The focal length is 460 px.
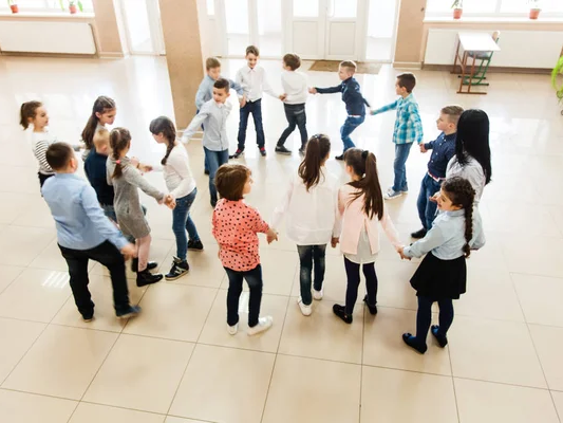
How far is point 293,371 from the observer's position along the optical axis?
2959mm

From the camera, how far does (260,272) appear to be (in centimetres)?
295

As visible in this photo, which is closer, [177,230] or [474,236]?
[474,236]

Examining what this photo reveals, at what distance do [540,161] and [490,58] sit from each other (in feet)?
10.1

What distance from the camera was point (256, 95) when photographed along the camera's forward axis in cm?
535

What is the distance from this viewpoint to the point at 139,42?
1006cm

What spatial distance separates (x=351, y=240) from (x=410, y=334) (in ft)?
2.77

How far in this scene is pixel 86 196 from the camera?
9.01ft

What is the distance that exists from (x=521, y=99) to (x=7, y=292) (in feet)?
24.0

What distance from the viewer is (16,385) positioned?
2887 mm

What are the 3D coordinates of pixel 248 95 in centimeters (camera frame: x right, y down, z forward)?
(-38, -134, 531)

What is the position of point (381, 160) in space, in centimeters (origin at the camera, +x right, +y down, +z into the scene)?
(120, -62, 554)

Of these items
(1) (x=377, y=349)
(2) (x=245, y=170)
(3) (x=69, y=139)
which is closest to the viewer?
(2) (x=245, y=170)

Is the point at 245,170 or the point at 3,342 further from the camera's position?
the point at 3,342

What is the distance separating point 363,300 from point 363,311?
10 cm

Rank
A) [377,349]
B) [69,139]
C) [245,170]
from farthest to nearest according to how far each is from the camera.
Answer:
1. [69,139]
2. [377,349]
3. [245,170]

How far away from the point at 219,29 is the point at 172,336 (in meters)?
7.71

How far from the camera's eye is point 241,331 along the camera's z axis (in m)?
3.25

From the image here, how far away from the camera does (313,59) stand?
9319 millimetres

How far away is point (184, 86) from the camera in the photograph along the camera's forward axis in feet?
19.1

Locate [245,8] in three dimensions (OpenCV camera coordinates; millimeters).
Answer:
(-740, -4159, 9425)

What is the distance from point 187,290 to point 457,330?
2022 millimetres

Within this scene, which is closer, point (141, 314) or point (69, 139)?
point (141, 314)
